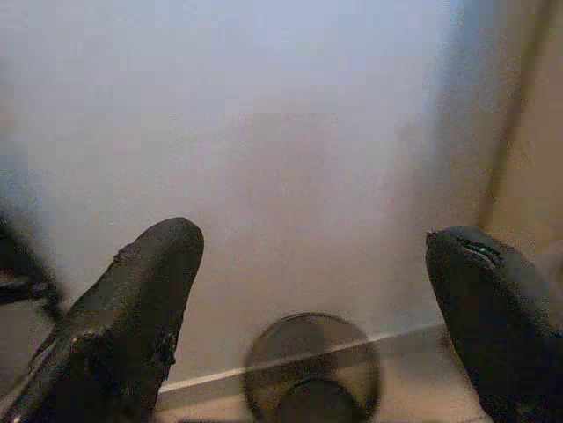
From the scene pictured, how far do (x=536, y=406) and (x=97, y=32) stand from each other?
449 millimetres

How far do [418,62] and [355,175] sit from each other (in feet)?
0.576

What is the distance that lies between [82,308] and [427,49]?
1.642 ft

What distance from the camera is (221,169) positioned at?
1.643 ft

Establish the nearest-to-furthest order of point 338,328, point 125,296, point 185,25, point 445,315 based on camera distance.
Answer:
point 125,296 → point 445,315 → point 185,25 → point 338,328

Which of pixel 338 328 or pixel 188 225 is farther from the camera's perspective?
pixel 338 328

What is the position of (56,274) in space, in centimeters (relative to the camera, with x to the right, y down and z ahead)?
(-35.4, 9.9, 55.4)

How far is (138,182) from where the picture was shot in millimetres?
489

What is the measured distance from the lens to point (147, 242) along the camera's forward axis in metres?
0.083

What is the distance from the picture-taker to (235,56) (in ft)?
1.353

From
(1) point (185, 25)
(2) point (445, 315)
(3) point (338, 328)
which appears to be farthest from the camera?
(3) point (338, 328)

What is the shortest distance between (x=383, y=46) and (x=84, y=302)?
0.464 meters

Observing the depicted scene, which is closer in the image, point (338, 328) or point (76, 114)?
point (76, 114)

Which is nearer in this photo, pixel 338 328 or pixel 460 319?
pixel 460 319

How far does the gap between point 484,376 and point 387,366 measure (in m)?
0.872

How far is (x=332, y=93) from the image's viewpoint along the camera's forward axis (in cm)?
46.3

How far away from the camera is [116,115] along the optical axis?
42.8 centimetres

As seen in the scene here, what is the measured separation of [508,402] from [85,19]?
1.468 ft

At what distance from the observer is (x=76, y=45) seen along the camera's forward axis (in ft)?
1.230

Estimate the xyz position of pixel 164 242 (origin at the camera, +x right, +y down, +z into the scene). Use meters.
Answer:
(-0.027, 0.007, 0.081)

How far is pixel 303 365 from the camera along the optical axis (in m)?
0.821

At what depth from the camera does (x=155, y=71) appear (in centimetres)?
40.6

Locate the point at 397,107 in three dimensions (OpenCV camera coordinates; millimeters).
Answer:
(155, -143, 493)
